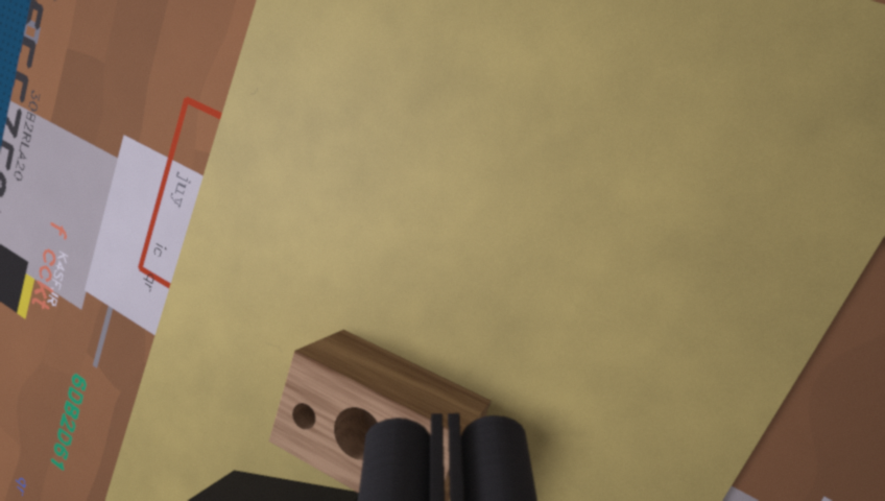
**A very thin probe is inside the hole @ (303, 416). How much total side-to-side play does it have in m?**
0.011m

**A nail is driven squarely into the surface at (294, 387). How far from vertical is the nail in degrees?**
0 degrees

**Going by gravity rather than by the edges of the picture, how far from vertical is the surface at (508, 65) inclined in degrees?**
90 degrees

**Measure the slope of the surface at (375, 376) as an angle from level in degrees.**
90 degrees

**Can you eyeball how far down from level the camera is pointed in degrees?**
69 degrees

